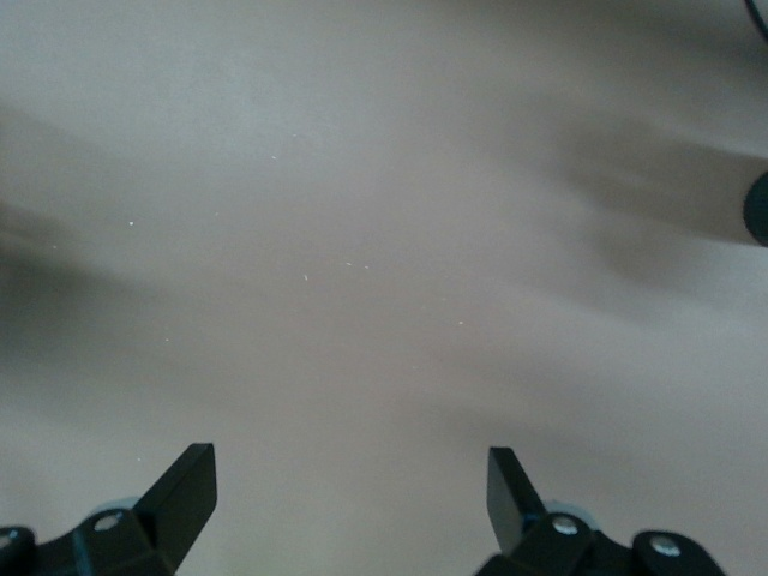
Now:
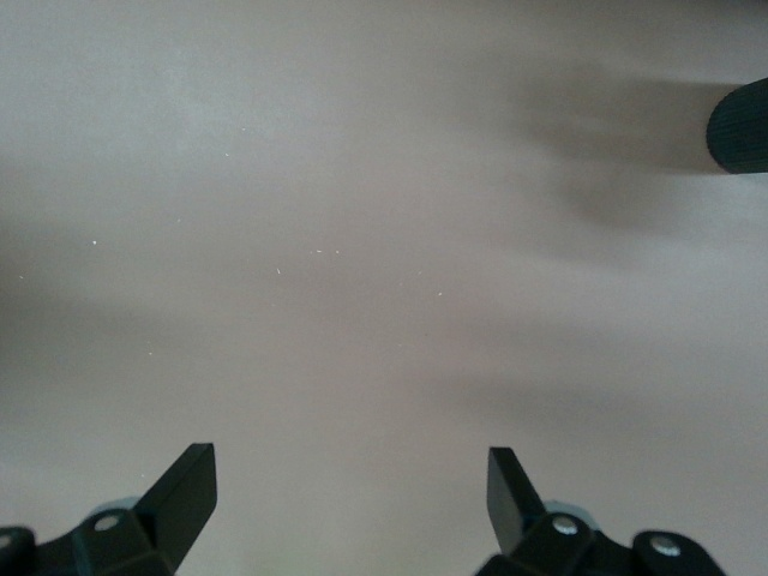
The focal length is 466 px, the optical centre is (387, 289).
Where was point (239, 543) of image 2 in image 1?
[224, 539]
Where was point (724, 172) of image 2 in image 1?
[756, 244]
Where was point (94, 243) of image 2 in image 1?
[131, 223]
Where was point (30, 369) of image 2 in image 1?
[48, 337]
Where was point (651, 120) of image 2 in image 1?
[691, 184]
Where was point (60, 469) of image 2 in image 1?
[60, 440]
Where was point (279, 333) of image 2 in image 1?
[297, 337]
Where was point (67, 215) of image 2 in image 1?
[110, 193]
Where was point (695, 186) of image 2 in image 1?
[726, 254]
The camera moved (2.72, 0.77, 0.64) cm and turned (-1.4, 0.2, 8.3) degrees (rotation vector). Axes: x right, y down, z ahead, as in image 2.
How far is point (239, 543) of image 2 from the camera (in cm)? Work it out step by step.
Same point in image 1: (224, 539)
Lens distortion: small
Corrected for the turn = (224, 539) rotated by (1.4, -0.2, -8.3) degrees = (261, 545)
Disparity in x = 261 - 239 = 22 px
Pixels from centre = 261 - 387 = -126 px
Depth = (focal length * move right - pixels from centre * move ahead) / disparity = (466 * 2.72 - (-126) * 0.64) / 22 = (1267.52 - (-80.64)) / 22 = 1348.16 / 22 = 61.3 cm
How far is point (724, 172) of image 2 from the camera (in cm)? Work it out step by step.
Same point in image 1: (756, 244)
Lens distortion: small
Corrected for the turn = (756, 244) rotated by (1.4, -0.2, -8.3) degrees = (744, 180)
Disparity in x = 744 - 724 = 20 px
Pixels from centre = 744 - 387 = 357 px
Depth = (focal length * move right - pixels from centre * move ahead) / disparity = (466 * 2.72 - 357 * 0.64) / 20 = (1267.52 - 228.48) / 20 = 1039.04 / 20 = 52.0 cm
